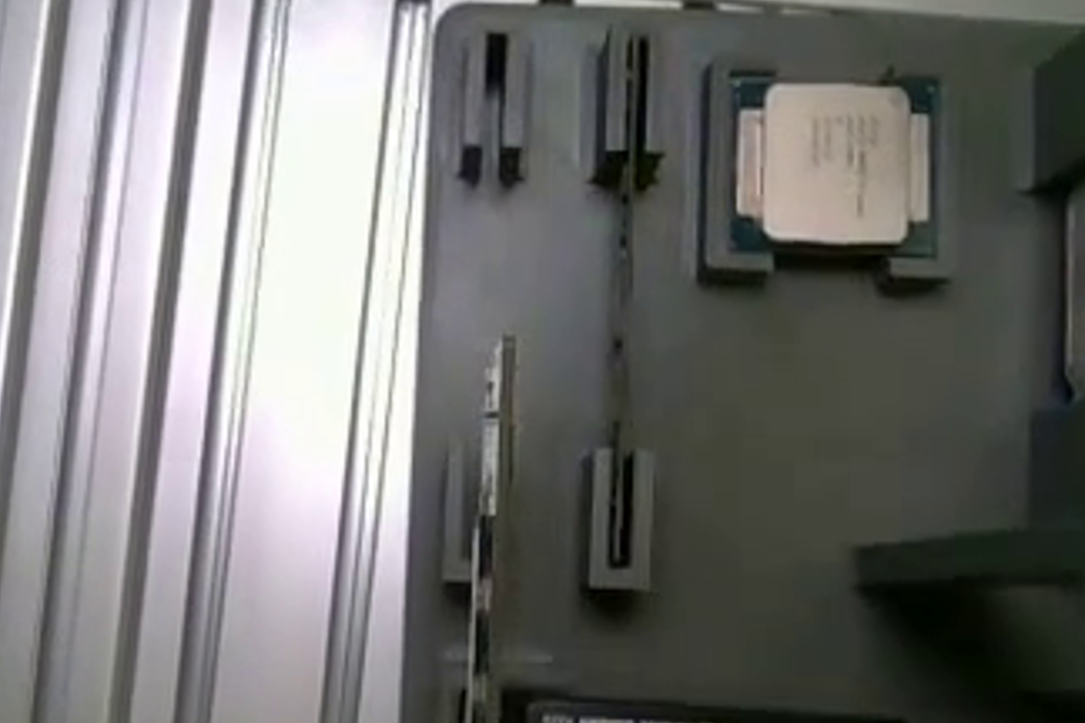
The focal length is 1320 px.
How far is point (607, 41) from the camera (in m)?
0.340
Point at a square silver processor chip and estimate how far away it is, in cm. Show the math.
Position in the image: (828, 155)
Edge pixels: (738, 165), (929, 165)
Apparent size = 929 − 738 = 191 px
Physical size ≈ 4.9 cm
Distance = focal length × physical size ÷ apparent size = 1320 × 4.9 ÷ 191 = 33.9 cm
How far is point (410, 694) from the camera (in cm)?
34.5
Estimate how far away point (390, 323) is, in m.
0.358
